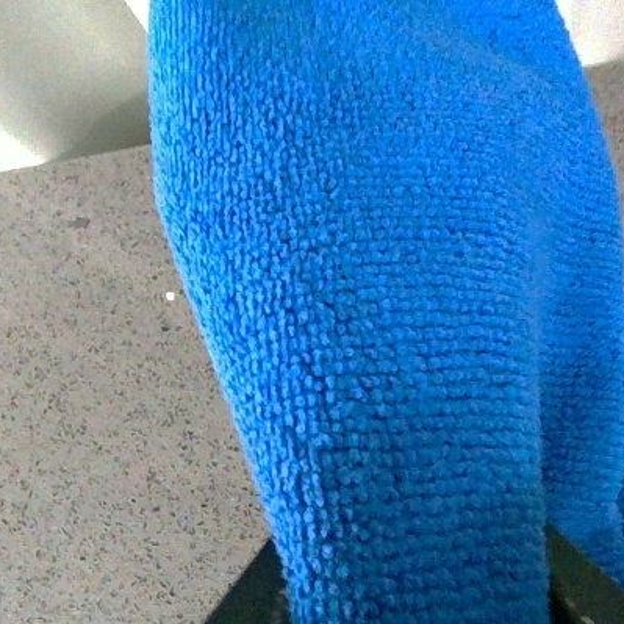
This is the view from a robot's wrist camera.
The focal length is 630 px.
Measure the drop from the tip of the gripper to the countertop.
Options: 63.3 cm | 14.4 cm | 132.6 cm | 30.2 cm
14.4 cm
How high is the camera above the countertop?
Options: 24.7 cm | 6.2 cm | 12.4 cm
24.7 cm
